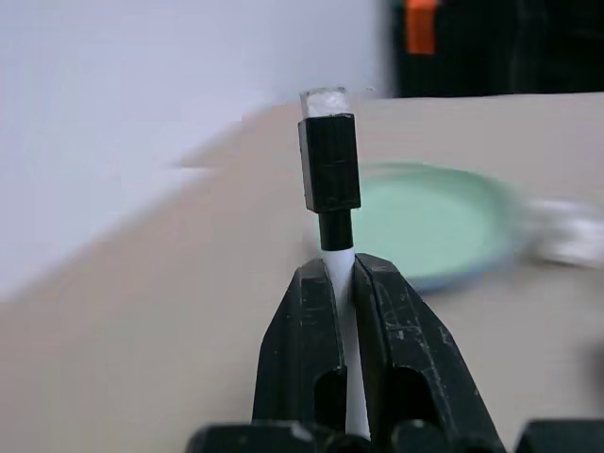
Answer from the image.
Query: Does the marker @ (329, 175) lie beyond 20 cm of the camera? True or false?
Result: false
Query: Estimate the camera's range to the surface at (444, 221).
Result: 36.2 cm
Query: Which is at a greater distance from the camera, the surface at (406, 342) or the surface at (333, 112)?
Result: the surface at (333, 112)
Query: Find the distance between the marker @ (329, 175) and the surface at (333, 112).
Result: 1.5 cm
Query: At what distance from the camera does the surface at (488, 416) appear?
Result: 5.7 cm
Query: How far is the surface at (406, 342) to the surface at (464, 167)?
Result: 42.4 cm
